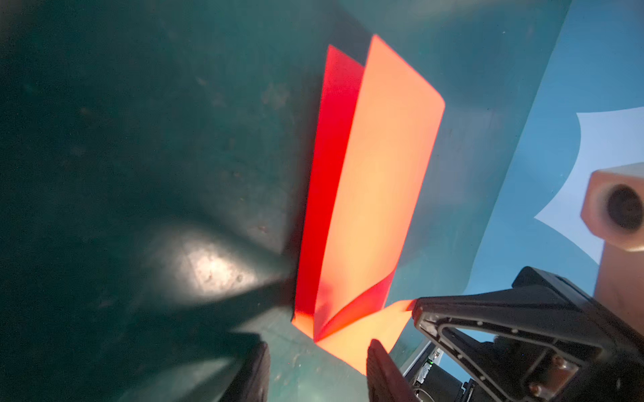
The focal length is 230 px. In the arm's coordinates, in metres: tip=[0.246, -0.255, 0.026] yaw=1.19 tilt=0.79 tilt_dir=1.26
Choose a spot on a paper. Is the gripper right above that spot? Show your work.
Paper: at (376, 174)
Spot straight below the gripper: (293, 314)
Offset right in the image: about 0.044 m
Offset up in the image: about 0.055 m
Image right, in the arm's axes = (cos(yaw), sin(yaw)) = (cos(1.19), sin(1.19)) = (0.372, 0.928)
Image up, in the arm's axes = (-sin(yaw), cos(yaw)) = (-0.928, 0.372)
Move = offset right * image right + offset up * image up = 0.044 * (0.372, 0.928) + 0.055 * (-0.928, 0.372) = (-0.035, 0.061) m
New position = tip + move = (0.246, -0.255) + (-0.035, 0.061) = (0.211, -0.194) m
Distance to move = sqrt((-0.035)^2 + 0.061^2) = 0.070 m
Lined up (within 0.02 m)? 0.070 >= 0.02, so no
